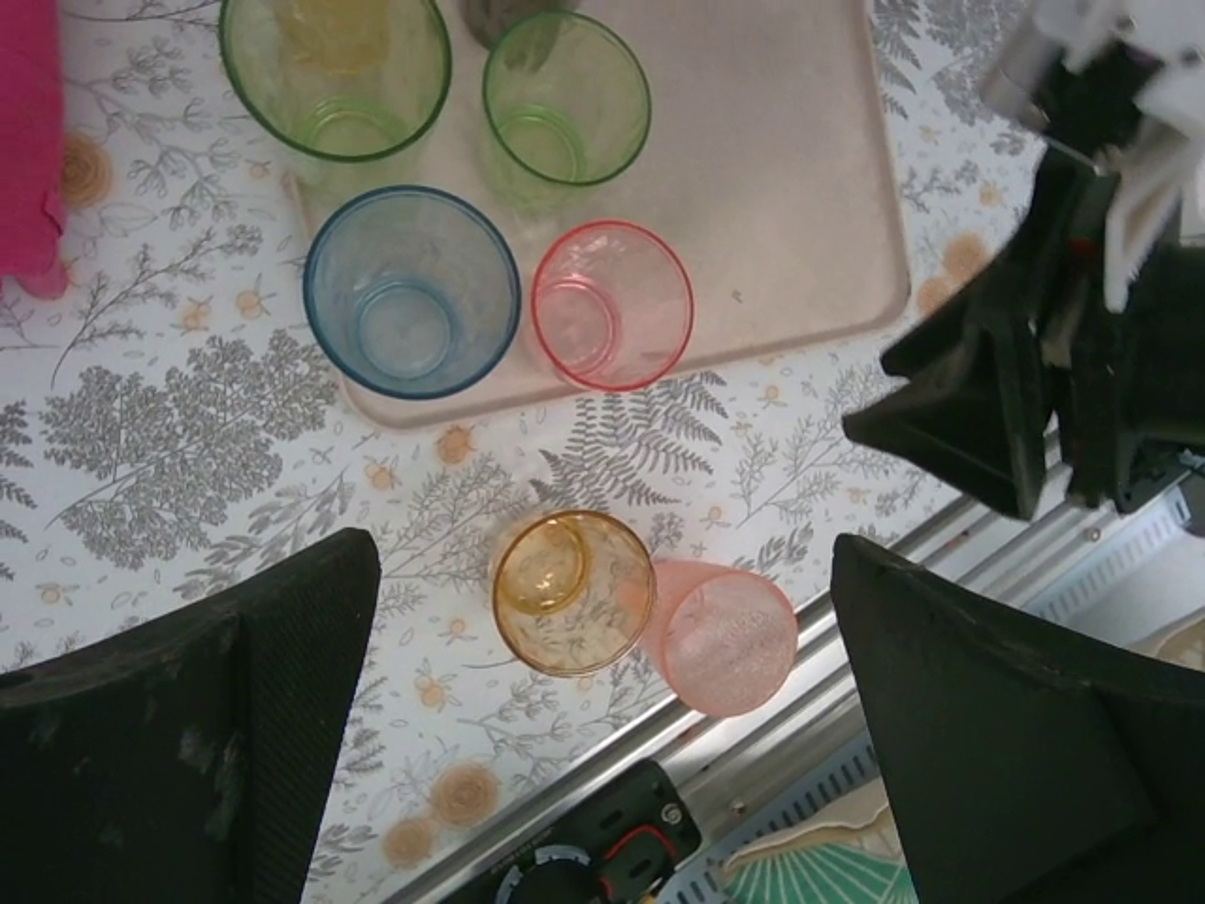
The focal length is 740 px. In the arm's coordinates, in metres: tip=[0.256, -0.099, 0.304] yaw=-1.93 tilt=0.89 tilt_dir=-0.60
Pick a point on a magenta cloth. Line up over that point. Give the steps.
Magenta cloth: at (31, 70)
Spot straight below the gripper: (467, 480)
Offset right in the image: about -0.198 m
Offset up in the image: about 0.189 m
Image right, in the arm's axes = (cos(yaw), sin(yaw)) = (cos(-1.93), sin(-1.93)) = (-0.352, -0.936)
Image up, in the arm's axes = (-sin(yaw), cos(yaw)) = (0.936, -0.352)
Move = offset right * image right + offset up * image up = -0.198 * (-0.352, -0.936) + 0.189 * (0.936, -0.352) = (0.247, 0.119) m
Target = tip + move = (0.256, -0.099) + (0.247, 0.119) = (0.503, 0.020) m
Distance to move = sqrt(0.247^2 + 0.119^2) = 0.274 m
Lined up already (within 0.02 m)? 0.274 >= 0.02, so no
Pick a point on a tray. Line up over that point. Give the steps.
Tray: at (763, 177)
Spot straight below the gripper: (467, 480)
Offset right in the image: about 0.192 m
Offset up in the image: about 0.195 m
Image right, in the arm's axes = (cos(yaw), sin(yaw)) = (cos(-1.93), sin(-1.93)) = (-0.352, -0.936)
Image up, in the arm's axes = (-sin(yaw), cos(yaw)) = (0.936, -0.352)
Move = offset right * image right + offset up * image up = 0.192 * (-0.352, -0.936) + 0.195 * (0.936, -0.352) = (0.115, -0.248) m
Target = tip + move = (0.256, -0.099) + (0.115, -0.248) = (0.371, -0.347) m
Distance to move = sqrt(0.115^2 + (-0.248)^2) = 0.273 m
Lined up already (within 0.02 m)? 0.273 >= 0.02, so no
